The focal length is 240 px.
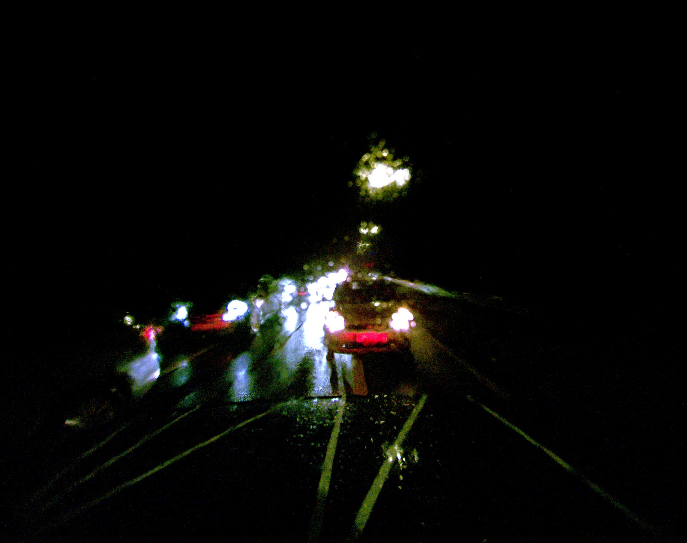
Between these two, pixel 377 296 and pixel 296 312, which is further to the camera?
pixel 296 312

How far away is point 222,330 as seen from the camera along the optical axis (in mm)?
5593

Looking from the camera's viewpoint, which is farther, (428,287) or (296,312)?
(296,312)

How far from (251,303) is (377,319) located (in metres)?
3.84

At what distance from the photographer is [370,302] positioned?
6.05m

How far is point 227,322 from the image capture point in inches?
225

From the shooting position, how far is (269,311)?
24.6 feet

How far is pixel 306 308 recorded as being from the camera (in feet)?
44.6

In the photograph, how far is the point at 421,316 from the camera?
834cm

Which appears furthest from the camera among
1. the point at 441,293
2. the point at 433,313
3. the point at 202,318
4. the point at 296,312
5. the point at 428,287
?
the point at 296,312

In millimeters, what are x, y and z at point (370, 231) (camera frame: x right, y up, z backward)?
(5594, 9285, -51884)

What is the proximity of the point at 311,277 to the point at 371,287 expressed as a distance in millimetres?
8711

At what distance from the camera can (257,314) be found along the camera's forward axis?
666cm

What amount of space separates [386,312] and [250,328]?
3744 mm

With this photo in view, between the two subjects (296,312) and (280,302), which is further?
(296,312)

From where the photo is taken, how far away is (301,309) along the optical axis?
1364 centimetres

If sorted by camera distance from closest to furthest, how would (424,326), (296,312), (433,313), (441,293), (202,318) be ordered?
1. (202,318)
2. (424,326)
3. (433,313)
4. (441,293)
5. (296,312)

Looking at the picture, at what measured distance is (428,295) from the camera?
1140 centimetres

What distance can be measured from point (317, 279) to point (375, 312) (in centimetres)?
1099

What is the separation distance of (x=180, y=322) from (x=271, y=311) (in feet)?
8.52

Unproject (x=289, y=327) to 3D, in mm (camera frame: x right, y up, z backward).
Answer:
(-1781, -1678, -7683)

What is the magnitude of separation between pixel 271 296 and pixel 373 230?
45751 millimetres

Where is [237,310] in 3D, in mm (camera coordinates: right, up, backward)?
(-2632, -877, -5919)
